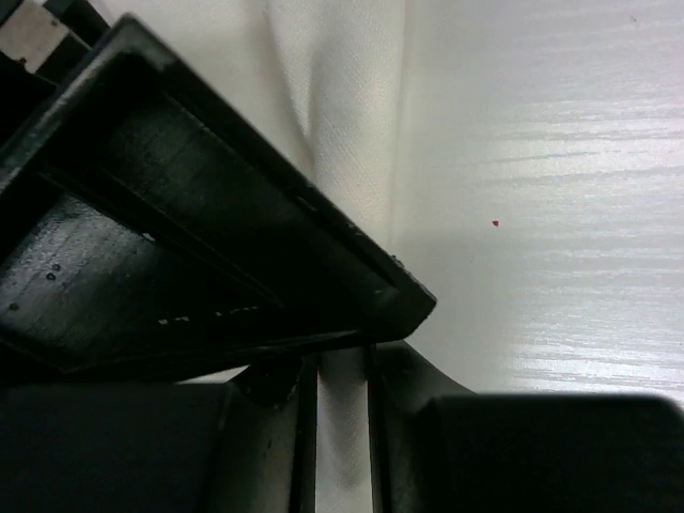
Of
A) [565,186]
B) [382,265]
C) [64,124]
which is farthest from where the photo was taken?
[565,186]

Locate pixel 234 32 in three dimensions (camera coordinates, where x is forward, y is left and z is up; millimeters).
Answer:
(164, 45, 89)

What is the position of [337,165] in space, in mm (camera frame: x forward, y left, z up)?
(152, 4, 34)

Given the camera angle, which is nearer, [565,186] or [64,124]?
[64,124]

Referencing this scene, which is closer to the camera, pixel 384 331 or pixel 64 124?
pixel 64 124

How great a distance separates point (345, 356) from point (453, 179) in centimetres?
7.1

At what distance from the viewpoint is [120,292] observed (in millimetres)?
75

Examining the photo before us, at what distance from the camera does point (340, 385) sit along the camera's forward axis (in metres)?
0.146

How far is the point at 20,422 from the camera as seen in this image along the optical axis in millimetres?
33

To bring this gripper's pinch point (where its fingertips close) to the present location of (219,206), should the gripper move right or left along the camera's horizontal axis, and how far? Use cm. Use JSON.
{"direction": "left", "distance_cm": 2.1}

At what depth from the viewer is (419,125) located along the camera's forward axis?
14.6cm

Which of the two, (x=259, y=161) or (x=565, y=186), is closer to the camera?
(x=259, y=161)

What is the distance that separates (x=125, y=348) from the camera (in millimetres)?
78

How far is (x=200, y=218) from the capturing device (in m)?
0.075

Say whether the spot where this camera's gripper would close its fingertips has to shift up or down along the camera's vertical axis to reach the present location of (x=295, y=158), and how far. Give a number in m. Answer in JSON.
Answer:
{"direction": "up", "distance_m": 0.057}

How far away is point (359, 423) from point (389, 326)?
75 millimetres

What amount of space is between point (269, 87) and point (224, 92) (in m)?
0.020

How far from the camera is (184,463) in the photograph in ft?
0.103

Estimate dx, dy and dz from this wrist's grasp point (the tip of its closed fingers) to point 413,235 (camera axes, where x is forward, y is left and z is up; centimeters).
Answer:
(0.0, -2.5, 2.7)

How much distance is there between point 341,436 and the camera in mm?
154

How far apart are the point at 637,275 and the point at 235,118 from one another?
0.417 ft

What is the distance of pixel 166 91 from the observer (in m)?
0.066

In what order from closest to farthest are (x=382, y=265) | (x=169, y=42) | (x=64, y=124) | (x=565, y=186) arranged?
1. (x=64, y=124)
2. (x=382, y=265)
3. (x=565, y=186)
4. (x=169, y=42)

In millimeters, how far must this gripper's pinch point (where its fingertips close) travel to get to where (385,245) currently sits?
28

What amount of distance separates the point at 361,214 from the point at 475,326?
2.21 inches

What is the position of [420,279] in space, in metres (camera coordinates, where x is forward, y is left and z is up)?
(0.150, -0.026, -0.008)
